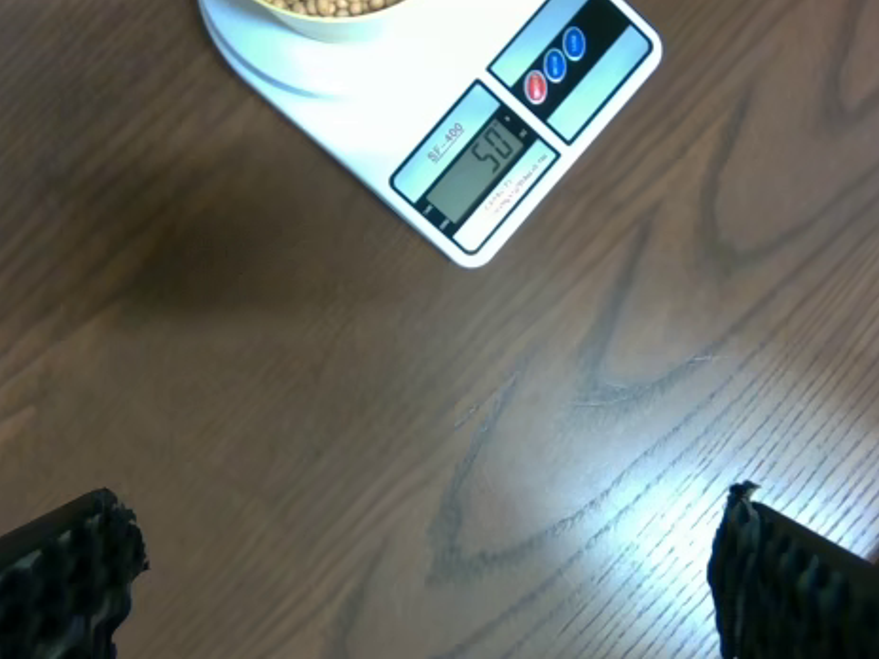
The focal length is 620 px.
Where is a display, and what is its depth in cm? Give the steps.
Position in the image: (493, 150)
Edge pixels: (441, 210), (511, 131)
Apparent span = sqrt((511 - 441)**2 + (210 - 131)**2) = 106 px
Actual span ~ 5.2 cm
Depth = focal length * actual span / apparent span = 620 * 5.2 / 106 = 30.4 cm
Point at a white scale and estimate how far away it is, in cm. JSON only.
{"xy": [459, 108], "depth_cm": 29.7}
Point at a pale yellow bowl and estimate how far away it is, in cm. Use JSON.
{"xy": [358, 27], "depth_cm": 25.1}
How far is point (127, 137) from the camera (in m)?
0.318
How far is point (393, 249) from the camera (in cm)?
31.5
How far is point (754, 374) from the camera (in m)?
0.311
